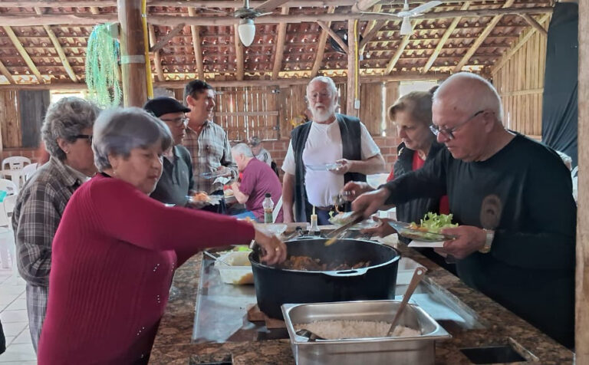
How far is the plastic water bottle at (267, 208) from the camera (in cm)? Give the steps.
Endpoints: (268, 192), (268, 223)
True size ~ 20.9 cm
Size in the image = 223 - 192 = 31 px
Focal length ~ 530 px
Depth = focal length * true size / size in the image = 530 * 20.9 / 31 = 357.3 cm
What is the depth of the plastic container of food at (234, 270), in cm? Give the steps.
Endpoints: (214, 267), (251, 267)
True size ~ 14.0 cm
Size in the image = 251 - 214 = 37 px
Depth = focal length * true size / size in the image = 530 * 14.0 / 37 = 200.5 cm
